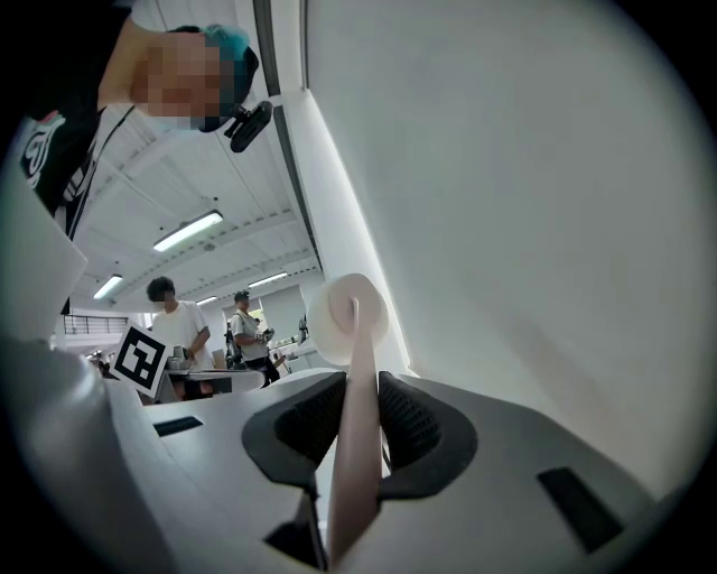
What is the distance between the camera and the spot at pixel (x=403, y=391)? A rough figure will do.
0.08 metres.
Estimate depth: the spot at pixel (x=446, y=378). A rough figure will do.
0.36 metres.
Given the spot at pixel (x=340, y=380) and the spot at pixel (x=344, y=246), return the one closer to the camera.
The spot at pixel (x=340, y=380).
Give the depth of the spot at pixel (x=233, y=166) relative to the camera. A rough figure will do.
1.38 metres.
Find the depth of the spot at pixel (x=221, y=209). A rough figure will do.
1.83 metres.
